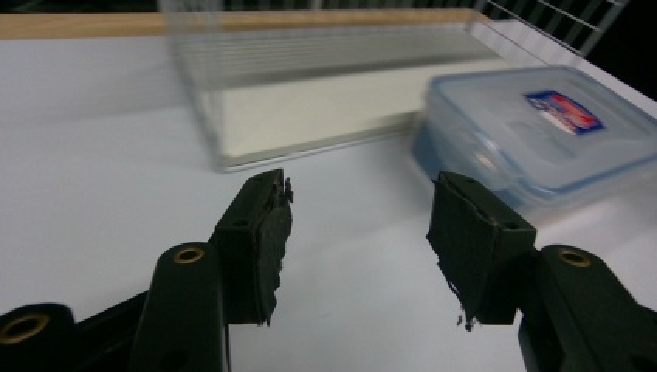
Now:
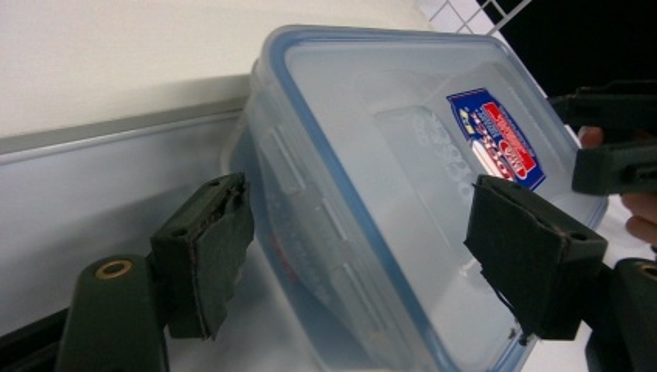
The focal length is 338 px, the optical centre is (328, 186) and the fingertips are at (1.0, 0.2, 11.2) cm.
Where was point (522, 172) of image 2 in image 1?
[583, 125]
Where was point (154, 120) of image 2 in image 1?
[360, 136]
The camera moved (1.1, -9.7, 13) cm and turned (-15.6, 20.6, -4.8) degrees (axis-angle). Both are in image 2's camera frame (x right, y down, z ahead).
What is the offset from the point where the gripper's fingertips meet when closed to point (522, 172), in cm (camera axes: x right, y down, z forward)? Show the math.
Same point in image 1: (583, 125)
Lens distortion: small
Without the rotation = (583, 125) rotated by (15.6, -20.6, 4.8) degrees = (446, 58)
Disparity in y = 58 - 172 = -114 px
Pixels from centre = 58 - 186 = -128 px
Depth = (focal length * move down - pixels from centre * move ahead) / disparity = (338 * (-9.7) - (-128) * 13) / (-114) = (-3278.6 - (-1664)) / (-114) = -1614.6 / (-114) = 14.2 cm
Right of the camera = (x - centre x) * depth / focal length = (522 - 328) * 14.2 / 338 = 8.2 cm
Down from the camera = (y - centre y) * depth / focal length = (172 - 186) * 14.2 / 338 = -0.6 cm
From the fingertips = (right, down, depth) - fingertips = (8.2, -0.6, 14.2) - (1.0, 0.2, 11.2) = (7.2, -0.8, 3.0) cm
Would closing now pinch that exact spot? no
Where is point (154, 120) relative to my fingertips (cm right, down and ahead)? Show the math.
Same point in image 1: (360, 136)
Lens distortion: small
Without the rotation = (360, 136) rotated by (15.6, -20.6, 4.8) degrees = (242, 29)
Disparity in y = 29 - 120 = -91 px
Pixels from centre = 29 - 186 = -157 px
Depth = (focal length * move down - pixels from centre * move ahead) / disparity = (338 * (-9.7) - (-157) * 13) / (-91) = (-3278.6 - (-2041)) / (-91) = -1237.6 / (-91) = 13.6 cm
Right of the camera = (x - centre x) * depth / focal length = (154 - 328) * 13.6 / 338 = -7.0 cm
Down from the camera = (y - centre y) * depth / focal length = (120 - 186) * 13.6 / 338 = -2.7 cm
From the fingertips = (right, down, depth) - fingertips = (-7.0, -2.7, 13.6) - (1.0, 0.2, 11.2) = (-8.0, -2.9, 2.4) cm
Would closing now pinch that exact spot? no
